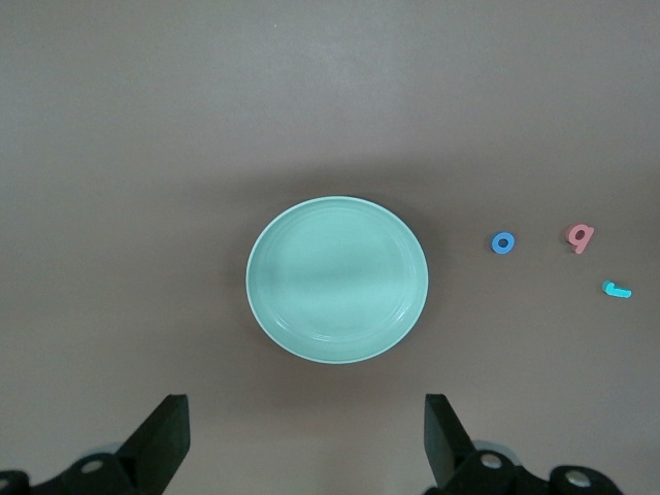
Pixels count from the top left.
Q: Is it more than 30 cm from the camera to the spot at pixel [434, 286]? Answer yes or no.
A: yes
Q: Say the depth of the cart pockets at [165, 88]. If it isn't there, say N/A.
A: N/A
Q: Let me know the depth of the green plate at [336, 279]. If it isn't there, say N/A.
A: 45.5 cm
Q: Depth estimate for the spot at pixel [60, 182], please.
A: 42.0 cm
